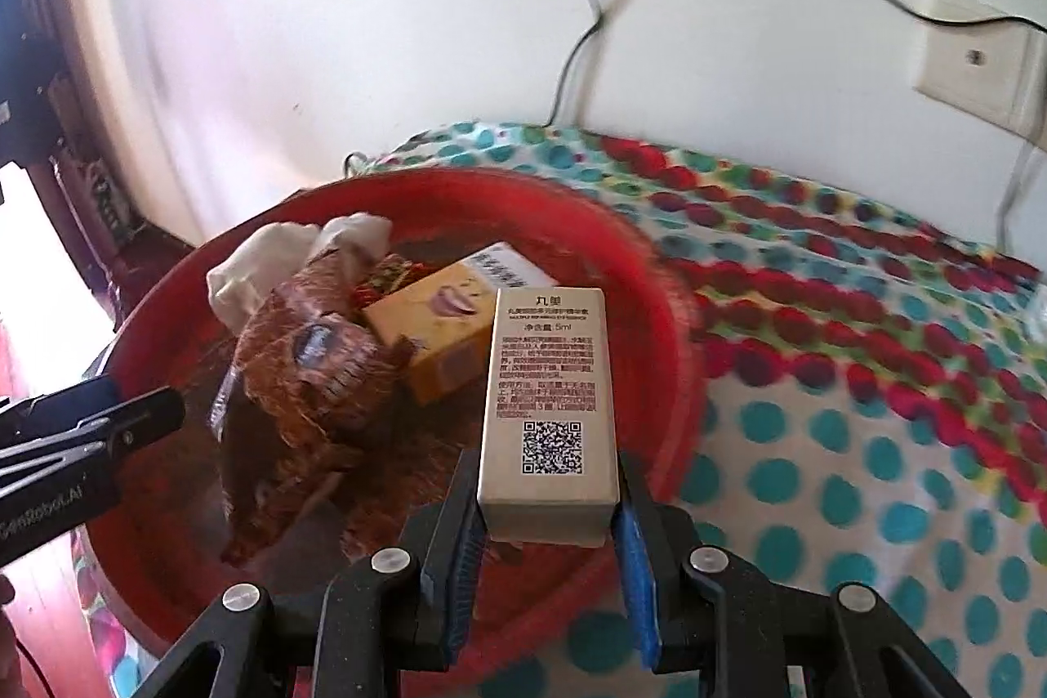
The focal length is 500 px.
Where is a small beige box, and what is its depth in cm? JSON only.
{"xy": [546, 484], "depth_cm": 9.9}
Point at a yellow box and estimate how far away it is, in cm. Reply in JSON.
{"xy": [447, 310], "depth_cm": 23.1}
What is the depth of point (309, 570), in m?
0.171
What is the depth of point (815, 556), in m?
0.165
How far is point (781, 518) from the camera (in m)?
0.178
